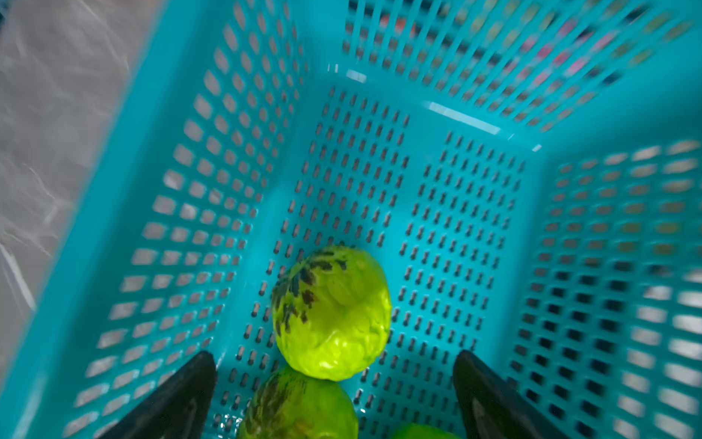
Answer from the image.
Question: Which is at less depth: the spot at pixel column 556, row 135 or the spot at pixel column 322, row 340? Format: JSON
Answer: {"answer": "spot at pixel column 322, row 340"}

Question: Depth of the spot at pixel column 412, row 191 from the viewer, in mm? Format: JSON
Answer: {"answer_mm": 194}

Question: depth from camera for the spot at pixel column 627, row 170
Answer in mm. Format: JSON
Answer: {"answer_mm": 155}

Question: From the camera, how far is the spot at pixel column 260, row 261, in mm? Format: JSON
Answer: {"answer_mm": 180}

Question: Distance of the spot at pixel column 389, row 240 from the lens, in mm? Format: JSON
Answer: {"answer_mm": 190}

